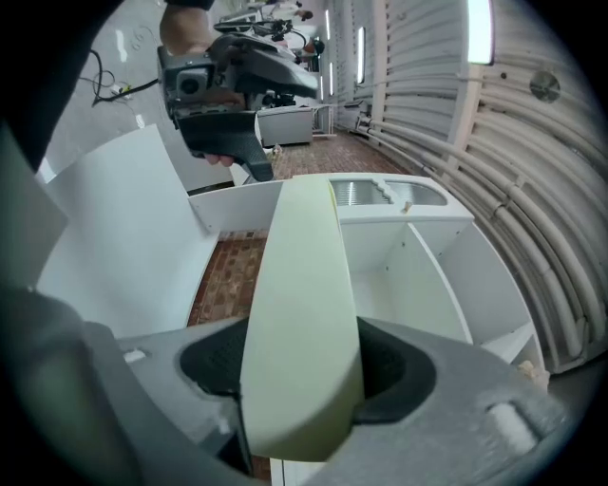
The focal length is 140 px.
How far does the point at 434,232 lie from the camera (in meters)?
0.383

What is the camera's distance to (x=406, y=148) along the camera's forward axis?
133.2 centimetres

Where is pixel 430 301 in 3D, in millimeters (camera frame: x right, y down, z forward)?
(297, 143, 263)

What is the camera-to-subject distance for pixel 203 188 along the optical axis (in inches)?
45.95

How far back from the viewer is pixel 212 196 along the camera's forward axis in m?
0.575

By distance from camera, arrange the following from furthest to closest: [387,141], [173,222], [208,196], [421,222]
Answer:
1. [387,141]
2. [208,196]
3. [173,222]
4. [421,222]

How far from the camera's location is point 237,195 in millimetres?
583

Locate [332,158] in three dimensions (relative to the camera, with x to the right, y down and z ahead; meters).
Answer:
(0.359, -1.074, 1.700)

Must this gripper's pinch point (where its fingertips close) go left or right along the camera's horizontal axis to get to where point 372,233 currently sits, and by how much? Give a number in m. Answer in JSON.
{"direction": "right", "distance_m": 0.196}

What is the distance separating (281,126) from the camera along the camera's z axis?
6.374ft

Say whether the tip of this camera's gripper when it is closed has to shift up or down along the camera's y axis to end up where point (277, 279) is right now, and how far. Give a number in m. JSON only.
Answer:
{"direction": "up", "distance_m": 0.024}

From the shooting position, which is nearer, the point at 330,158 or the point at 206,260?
the point at 206,260

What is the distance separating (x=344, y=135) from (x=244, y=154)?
12.481 feet

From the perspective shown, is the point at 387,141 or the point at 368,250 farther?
the point at 387,141

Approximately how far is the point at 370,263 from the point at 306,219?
43.5 cm

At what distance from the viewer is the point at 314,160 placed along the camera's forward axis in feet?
5.398

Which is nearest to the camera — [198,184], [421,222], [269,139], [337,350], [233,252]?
[337,350]

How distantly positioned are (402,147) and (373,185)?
5.342 ft

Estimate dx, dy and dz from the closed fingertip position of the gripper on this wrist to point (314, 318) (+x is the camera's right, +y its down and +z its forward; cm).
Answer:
(1.3, -0.2, -1.8)

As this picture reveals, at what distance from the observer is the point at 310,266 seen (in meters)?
0.110

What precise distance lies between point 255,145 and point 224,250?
72.8 centimetres

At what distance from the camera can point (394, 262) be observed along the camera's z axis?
1.396 ft

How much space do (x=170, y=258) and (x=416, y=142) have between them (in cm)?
232.0

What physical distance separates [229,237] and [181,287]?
0.389 m

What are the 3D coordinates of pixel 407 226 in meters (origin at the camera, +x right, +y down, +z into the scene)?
(0.285, -0.041, 0.356)

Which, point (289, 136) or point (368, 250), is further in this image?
point (289, 136)

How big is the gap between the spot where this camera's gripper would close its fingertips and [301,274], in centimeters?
2.8
